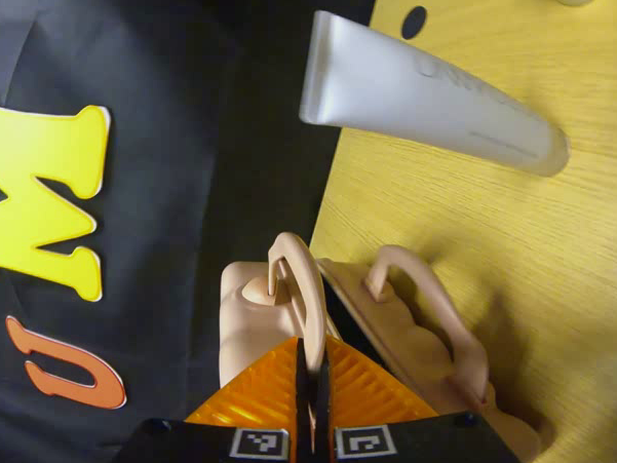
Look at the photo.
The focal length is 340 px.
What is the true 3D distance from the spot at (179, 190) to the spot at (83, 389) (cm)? Just about 60.3 cm.
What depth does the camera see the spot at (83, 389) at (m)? The spot at (83, 389) sits about 0.526 m away.
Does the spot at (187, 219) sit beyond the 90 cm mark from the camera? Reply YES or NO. NO
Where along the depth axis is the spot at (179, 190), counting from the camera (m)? Roughly 0.420 m from the viewpoint.
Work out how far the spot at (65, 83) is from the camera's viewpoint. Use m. 0.316 m or so.
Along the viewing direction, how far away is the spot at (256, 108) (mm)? 403 mm or so.
